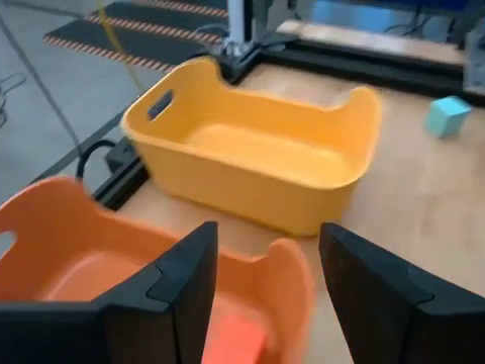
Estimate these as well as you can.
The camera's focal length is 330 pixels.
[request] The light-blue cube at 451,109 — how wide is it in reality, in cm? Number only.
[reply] 3.8
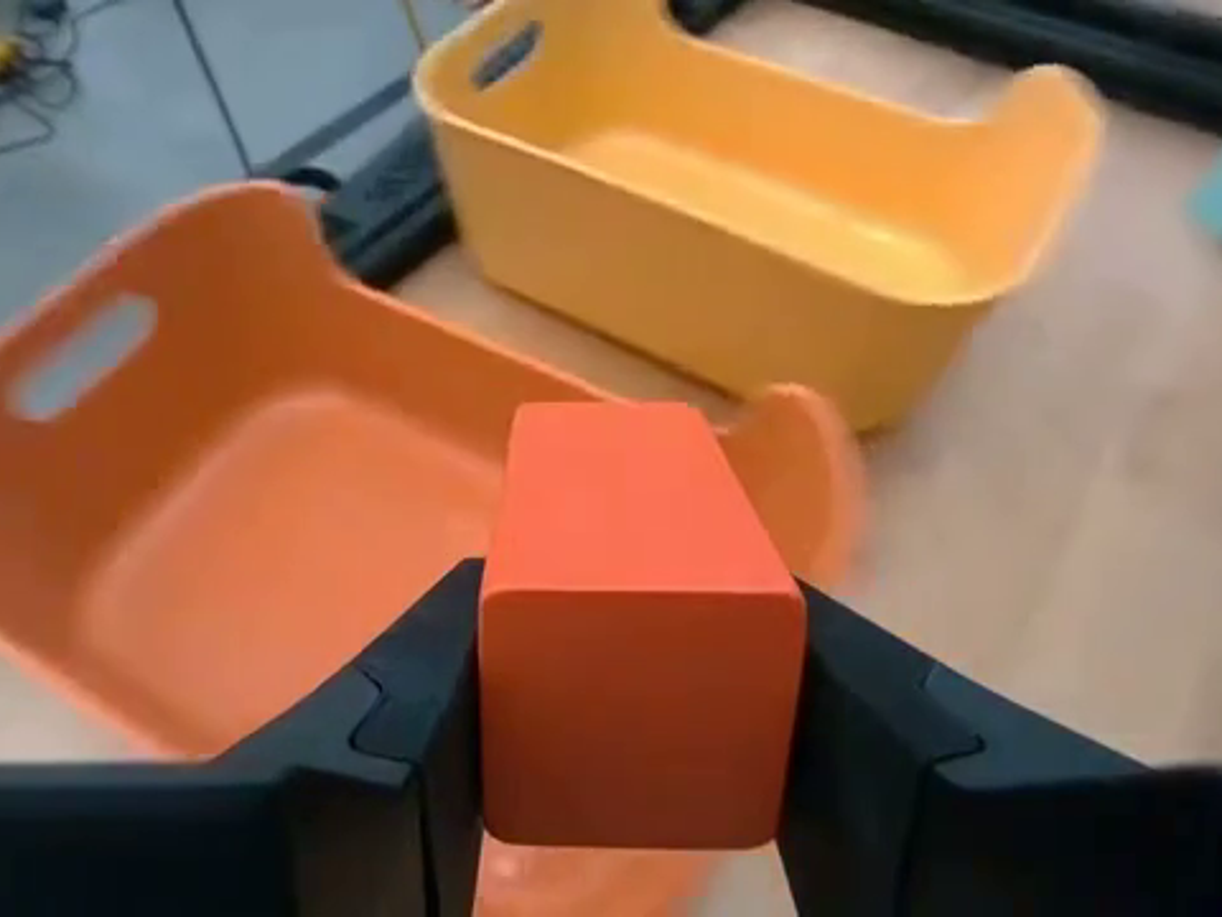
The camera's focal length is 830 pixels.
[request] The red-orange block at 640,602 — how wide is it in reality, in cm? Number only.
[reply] 3.0
